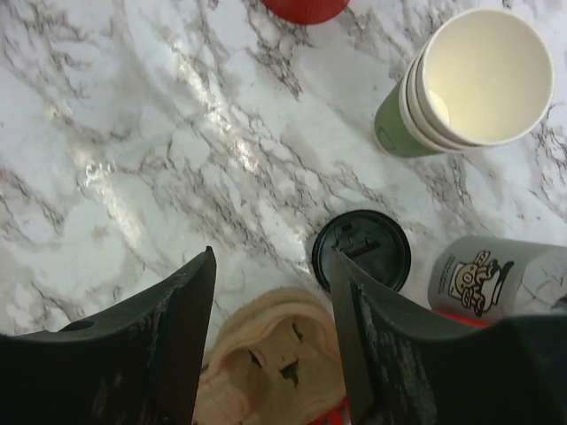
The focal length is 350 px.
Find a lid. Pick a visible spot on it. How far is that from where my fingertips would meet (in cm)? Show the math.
Where the fingertips would meet: pixel (271, 260), depth ≈ 14.9 cm
Lid: pixel (367, 235), depth ≈ 33.8 cm
Ahead = object depth - fingertip depth = 33.8 - 14.9 = 18.9 cm
Right of the fingertips ≈ 8.5 cm
Down from the fingertips ≈ 0.1 cm
Distance = sqrt(ahead^2 + right^2 + down^2) = sqrt(18.9^2 + 8.5^2 + 0.1^2) = 20.7 cm
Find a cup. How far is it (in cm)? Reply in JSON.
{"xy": [485, 80], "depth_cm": 24.0}
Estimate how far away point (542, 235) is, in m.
0.376
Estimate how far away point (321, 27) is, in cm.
35.5
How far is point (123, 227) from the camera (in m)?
0.339
